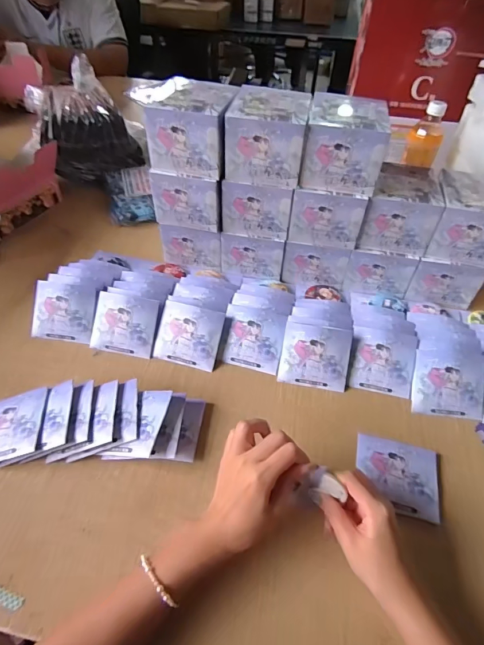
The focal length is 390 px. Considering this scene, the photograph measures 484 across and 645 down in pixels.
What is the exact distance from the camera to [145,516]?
1.392 ft

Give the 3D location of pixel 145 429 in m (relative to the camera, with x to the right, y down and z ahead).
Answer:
(-0.113, 0.126, 0.458)

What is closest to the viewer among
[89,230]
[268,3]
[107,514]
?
[107,514]

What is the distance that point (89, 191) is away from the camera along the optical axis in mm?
832

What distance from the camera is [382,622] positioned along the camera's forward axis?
1.212ft

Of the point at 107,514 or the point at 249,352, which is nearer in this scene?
the point at 107,514

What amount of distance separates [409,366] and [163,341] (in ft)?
1.15

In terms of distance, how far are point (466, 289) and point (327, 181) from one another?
0.30 m

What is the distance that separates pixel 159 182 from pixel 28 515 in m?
0.47

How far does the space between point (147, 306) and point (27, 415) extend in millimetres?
207

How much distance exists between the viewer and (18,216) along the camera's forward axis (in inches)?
29.23

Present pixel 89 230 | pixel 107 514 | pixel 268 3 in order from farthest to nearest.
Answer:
pixel 268 3 → pixel 89 230 → pixel 107 514

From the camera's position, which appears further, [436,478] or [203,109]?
[203,109]

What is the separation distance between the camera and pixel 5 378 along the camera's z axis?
54.4 centimetres

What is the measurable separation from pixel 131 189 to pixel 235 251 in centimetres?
30.9

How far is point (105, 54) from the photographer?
1363 millimetres

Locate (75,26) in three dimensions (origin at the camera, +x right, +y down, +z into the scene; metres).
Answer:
(-0.569, -1.013, 1.331)

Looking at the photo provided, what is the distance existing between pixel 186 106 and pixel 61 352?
38.5 centimetres

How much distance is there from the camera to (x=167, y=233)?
0.65 meters

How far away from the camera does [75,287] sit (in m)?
0.58

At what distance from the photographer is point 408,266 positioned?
622mm

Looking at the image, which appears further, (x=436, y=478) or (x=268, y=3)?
(x=268, y=3)

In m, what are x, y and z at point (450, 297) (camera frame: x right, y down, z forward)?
(0.345, -0.042, 0.646)
